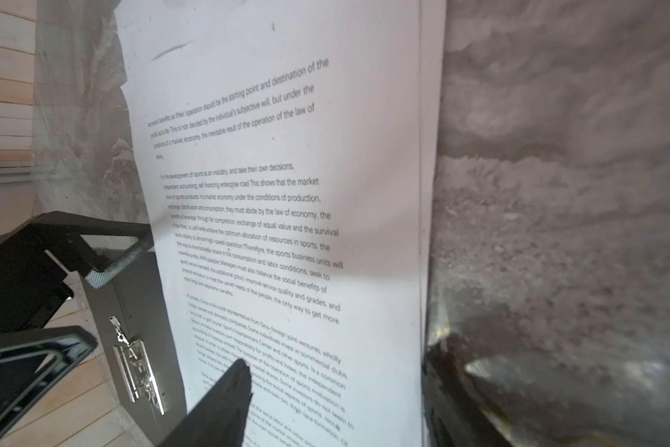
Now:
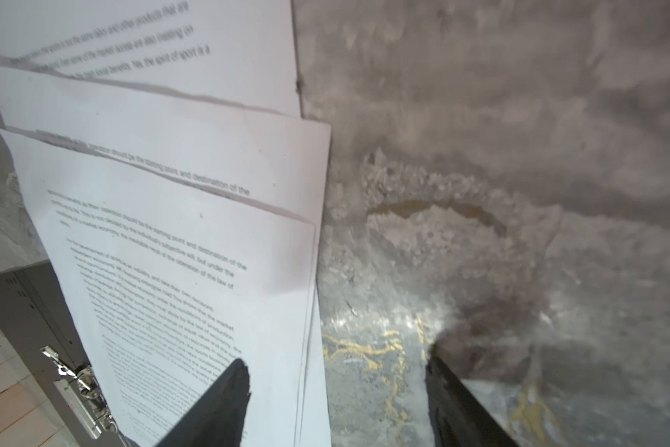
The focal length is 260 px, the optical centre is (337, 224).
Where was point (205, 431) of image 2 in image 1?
on the gripper
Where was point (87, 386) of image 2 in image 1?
[135, 355]
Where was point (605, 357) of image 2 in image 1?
[494, 295]
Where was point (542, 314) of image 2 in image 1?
[438, 255]
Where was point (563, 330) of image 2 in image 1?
[456, 270]
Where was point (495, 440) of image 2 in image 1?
on the gripper
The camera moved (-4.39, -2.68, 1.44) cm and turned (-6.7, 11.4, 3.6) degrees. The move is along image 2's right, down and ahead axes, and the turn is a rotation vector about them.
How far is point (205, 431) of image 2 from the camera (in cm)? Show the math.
Match in image 1: it moves with the camera, so can't triangulate
Estimated depth ~ 6.3 cm
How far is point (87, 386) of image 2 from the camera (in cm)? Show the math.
Match in image 1: (135, 355)
Lens distortion: small, but non-square pixels can throw off triangulation
Estimated depth ~ 26.8 cm
